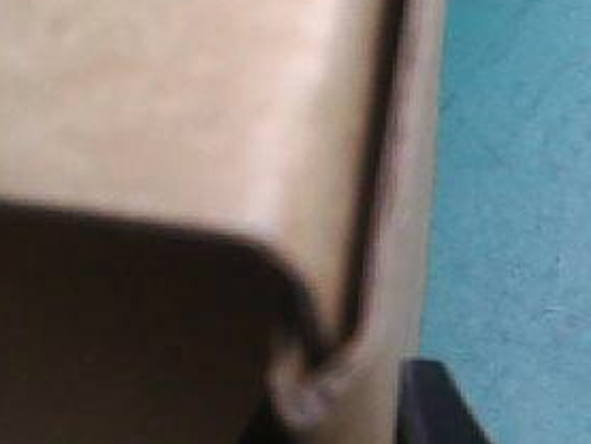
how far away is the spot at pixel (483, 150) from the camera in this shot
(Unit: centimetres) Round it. About 27 centimetres from the camera.
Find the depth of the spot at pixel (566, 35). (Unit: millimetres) Its depth is about 280 millimetres.
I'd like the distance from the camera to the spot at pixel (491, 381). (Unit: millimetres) It's 242 millimetres away.
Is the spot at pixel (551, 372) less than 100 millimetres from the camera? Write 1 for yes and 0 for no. 0
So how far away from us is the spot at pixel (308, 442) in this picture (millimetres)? That's 84 millimetres.
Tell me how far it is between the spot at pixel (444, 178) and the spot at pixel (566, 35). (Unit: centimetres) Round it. Close to 6 centimetres.
